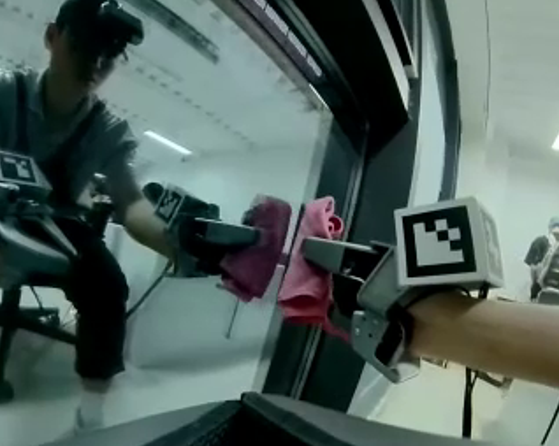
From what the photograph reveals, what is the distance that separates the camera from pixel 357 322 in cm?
23.8

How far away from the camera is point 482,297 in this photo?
18.7 cm

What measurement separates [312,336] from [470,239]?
0.376m

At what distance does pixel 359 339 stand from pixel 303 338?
28.2 centimetres

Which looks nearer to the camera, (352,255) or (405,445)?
(405,445)

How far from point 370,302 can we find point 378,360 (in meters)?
0.055

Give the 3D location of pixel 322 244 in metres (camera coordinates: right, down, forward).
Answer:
(0.046, 0.023, 0.284)

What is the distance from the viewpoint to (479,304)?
0.182m

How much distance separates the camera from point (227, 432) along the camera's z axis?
0.077 m

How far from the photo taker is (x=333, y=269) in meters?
0.270

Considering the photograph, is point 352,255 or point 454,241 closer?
point 454,241

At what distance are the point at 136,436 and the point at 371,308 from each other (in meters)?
0.203

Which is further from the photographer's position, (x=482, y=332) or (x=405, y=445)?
(x=482, y=332)

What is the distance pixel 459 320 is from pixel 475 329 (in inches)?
0.56

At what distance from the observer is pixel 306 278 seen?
0.989 ft

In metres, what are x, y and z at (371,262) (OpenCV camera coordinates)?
(0.086, 0.035, 0.243)

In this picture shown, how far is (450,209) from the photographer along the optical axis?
19.0cm

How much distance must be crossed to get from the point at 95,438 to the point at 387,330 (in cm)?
22.6

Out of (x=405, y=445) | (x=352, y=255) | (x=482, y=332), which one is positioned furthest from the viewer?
(x=352, y=255)

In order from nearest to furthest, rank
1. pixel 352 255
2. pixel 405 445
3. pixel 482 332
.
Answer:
pixel 405 445 → pixel 482 332 → pixel 352 255

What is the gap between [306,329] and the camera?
0.489 m

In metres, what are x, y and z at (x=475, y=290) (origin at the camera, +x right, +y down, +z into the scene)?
(0.162, 0.049, 0.191)

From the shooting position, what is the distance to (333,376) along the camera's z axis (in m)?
0.444
